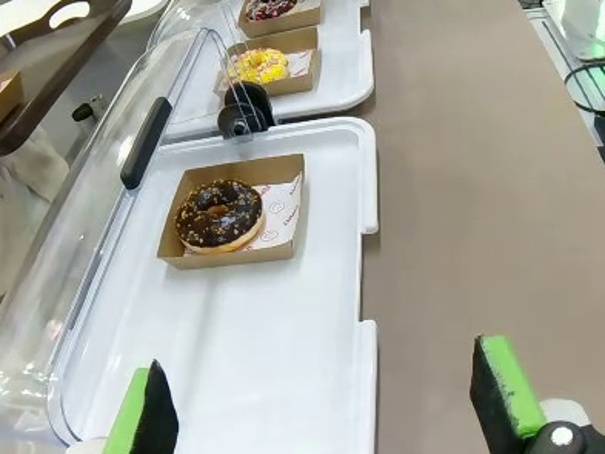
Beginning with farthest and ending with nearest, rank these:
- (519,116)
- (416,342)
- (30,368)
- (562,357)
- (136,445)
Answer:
(519,116) > (416,342) > (562,357) > (30,368) > (136,445)

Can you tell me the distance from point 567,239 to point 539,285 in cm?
6.0

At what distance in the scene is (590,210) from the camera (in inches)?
19.34

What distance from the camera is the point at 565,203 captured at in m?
0.504

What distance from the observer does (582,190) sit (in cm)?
50.9

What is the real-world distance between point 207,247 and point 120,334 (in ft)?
0.397

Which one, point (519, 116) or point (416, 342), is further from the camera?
point (519, 116)

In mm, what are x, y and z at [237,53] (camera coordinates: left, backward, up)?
(97, -820, 266)

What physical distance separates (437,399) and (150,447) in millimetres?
325

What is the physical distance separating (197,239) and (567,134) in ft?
1.354

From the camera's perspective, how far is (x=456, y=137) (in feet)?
1.979

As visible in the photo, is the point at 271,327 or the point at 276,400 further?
the point at 271,327

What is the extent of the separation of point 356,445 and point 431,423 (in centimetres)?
6.2

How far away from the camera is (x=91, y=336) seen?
1.696 feet

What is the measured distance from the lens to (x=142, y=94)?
45.4 centimetres

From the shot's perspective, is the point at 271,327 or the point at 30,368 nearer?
the point at 30,368

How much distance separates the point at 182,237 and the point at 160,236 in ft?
0.194

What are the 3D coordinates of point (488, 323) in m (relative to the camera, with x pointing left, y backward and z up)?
(-0.155, -0.442, -0.081)

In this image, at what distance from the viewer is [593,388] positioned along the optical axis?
1.239 ft

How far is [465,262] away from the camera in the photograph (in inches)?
19.24

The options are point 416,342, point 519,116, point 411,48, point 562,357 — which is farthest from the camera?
point 411,48

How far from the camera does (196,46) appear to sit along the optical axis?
510 millimetres

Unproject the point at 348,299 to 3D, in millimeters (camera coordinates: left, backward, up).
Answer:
(-40, -479, -63)
